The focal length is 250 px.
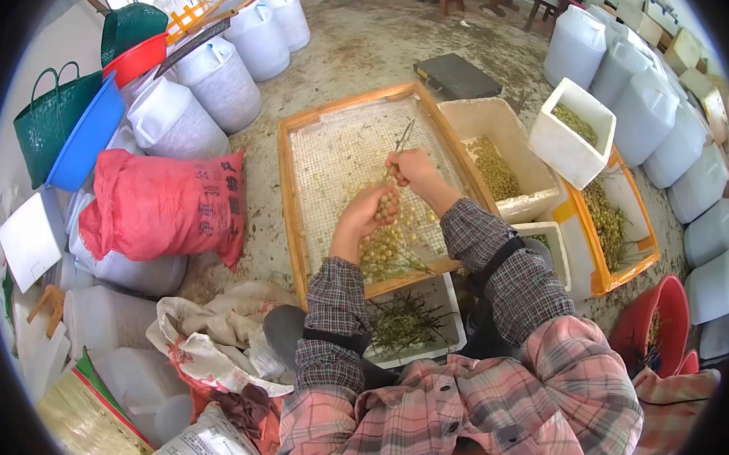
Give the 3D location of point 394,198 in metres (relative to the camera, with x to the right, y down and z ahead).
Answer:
(0.055, -0.051, 0.448)

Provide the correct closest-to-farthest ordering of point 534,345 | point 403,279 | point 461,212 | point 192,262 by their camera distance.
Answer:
point 534,345
point 461,212
point 403,279
point 192,262

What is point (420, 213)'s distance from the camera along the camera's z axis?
0.586 metres

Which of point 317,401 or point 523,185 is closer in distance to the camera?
point 317,401

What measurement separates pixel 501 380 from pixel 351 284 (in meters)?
0.252

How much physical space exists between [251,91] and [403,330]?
4.795 ft

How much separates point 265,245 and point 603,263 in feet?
4.203

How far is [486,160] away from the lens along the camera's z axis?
39.11 inches

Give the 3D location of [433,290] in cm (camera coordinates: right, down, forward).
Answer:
(24.3, 22.4, 84.3)

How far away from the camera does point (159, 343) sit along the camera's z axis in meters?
0.452

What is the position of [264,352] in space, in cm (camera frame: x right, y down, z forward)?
(-23.3, 29.1, 50.0)

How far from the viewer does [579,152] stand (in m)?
0.509

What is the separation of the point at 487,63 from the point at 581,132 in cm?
110.3

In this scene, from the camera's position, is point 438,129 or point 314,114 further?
point 314,114

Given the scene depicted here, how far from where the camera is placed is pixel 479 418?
0.173 m

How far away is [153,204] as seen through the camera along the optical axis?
2.098 feet

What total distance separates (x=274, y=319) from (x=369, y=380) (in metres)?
0.245

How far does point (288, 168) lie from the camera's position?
0.650 metres

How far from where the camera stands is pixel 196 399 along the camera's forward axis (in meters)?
0.443

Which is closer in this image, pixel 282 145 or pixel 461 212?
pixel 461 212

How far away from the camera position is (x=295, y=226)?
573 millimetres

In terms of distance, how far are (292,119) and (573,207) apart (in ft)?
3.159

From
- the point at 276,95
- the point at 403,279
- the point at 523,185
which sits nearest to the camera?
the point at 403,279
